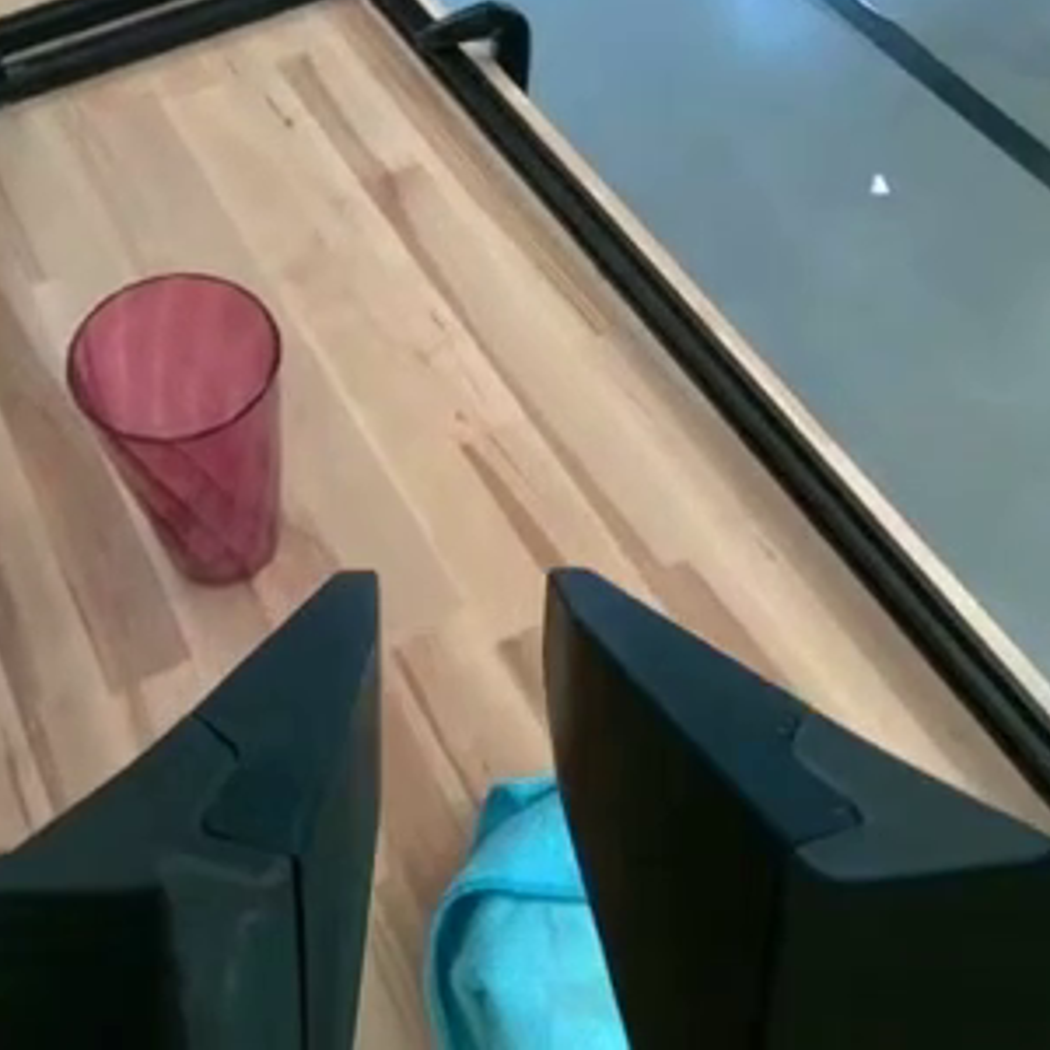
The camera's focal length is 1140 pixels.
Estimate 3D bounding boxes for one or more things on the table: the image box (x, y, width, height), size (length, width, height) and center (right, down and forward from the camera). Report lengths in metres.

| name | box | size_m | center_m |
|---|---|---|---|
| pink plastic cup | [66, 273, 214, 311] | [0.089, 0.082, 0.154] | [-0.154, -0.033, 0.531] |

